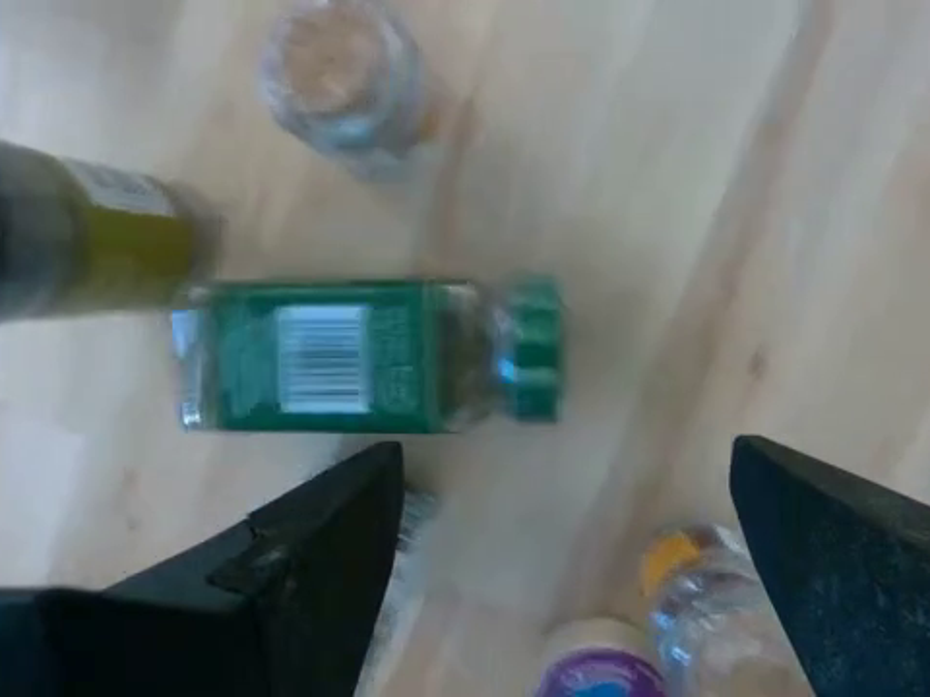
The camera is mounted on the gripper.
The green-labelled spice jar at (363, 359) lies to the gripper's left.
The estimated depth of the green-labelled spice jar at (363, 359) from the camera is 17.2 centimetres.
